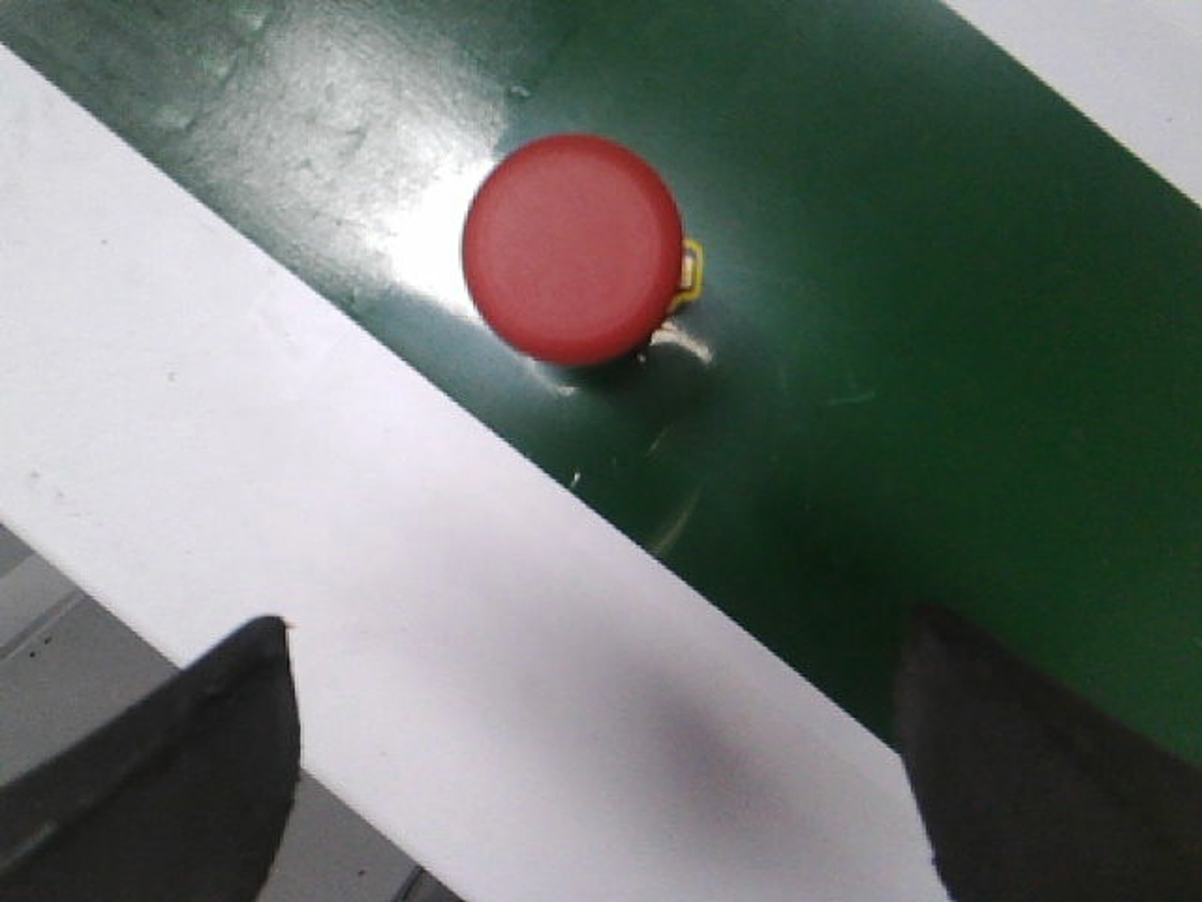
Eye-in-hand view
Query: Looking at the picture, what's the actual width of the red cap near (573,233)?
Result: 0.038 m
Query: please estimate depth for the red cap near (573,233)
Result: 0.158 m
